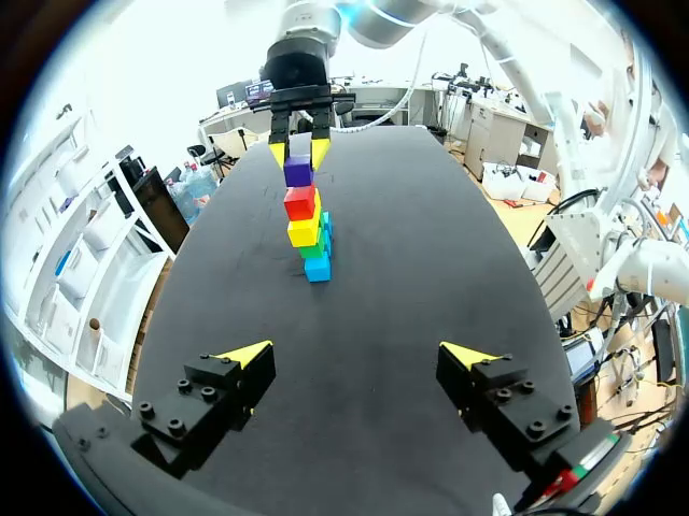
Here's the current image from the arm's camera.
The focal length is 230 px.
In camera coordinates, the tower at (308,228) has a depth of 26 centimetres.
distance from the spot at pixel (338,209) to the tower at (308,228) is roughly 18 centimetres
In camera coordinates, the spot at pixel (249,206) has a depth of 46 centimetres.
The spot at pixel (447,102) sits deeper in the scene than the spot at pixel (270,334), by 171 centimetres.
